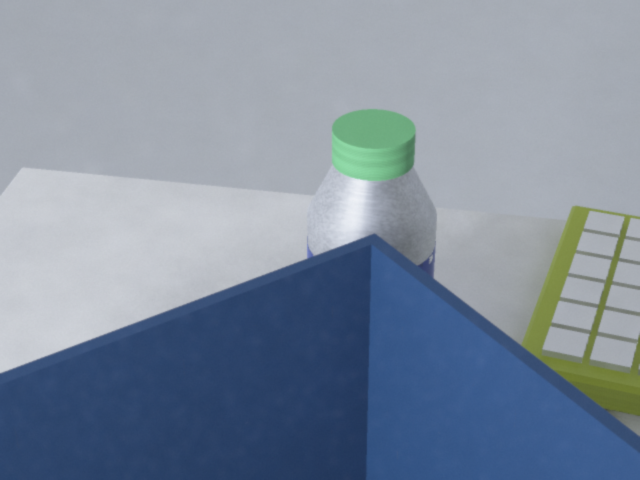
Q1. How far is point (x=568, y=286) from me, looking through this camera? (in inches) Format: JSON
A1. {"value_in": 21.8}

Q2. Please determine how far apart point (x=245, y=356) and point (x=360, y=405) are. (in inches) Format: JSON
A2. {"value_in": 2.3}

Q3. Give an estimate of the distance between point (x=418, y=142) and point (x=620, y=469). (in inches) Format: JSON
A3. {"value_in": 71.4}

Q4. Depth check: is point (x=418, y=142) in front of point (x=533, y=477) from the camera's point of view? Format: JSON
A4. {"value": false}

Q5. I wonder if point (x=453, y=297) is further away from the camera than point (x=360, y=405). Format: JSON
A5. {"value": false}

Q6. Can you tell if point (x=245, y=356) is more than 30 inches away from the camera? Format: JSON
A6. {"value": false}

